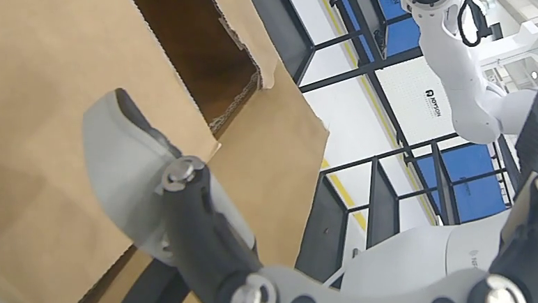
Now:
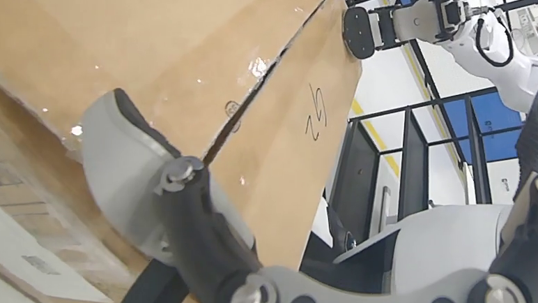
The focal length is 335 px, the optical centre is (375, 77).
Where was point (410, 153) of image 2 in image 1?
[378, 208]
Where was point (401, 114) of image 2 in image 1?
[368, 167]
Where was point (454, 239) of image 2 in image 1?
[400, 266]
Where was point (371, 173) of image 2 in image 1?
[338, 233]
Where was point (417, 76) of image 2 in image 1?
[388, 134]
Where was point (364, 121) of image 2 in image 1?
[331, 175]
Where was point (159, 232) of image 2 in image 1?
on the gripper
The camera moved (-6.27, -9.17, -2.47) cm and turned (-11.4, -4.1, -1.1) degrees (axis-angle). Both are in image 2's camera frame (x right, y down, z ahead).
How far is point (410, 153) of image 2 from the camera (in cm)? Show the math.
In image 1: (378, 208)
Lens distortion: small
Corrected for the turn = (378, 208) rotated by (11.4, 4.1, 1.1) degrees = (400, 136)
Disparity in y = 136 - 153 = -17 px
Pixels from centre = 136 - 77 = 59 px
Depth = (focal length * move down - pixels from centre * move ahead) / disparity = (335 * (-9.17) - 59 * (-2.47)) / (-17) = (-3071.95 - (-145.73)) / (-17) = -2926.22 / (-17) = 172.1 cm
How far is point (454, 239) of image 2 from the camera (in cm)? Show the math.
In image 1: (400, 266)
Lens distortion: small
Corrected for the turn = (400, 266) rotated by (11.4, 4.1, 1.1) degrees = (418, 188)
Disparity in y = 188 - 239 = -51 px
Pixels from centre = 188 - 77 = 111 px
Depth = (focal length * move down - pixels from centre * move ahead) / disparity = (335 * (-9.17) - 111 * (-2.47)) / (-51) = (-3071.95 - (-274.17)) / (-51) = -2797.78 / (-51) = 54.9 cm
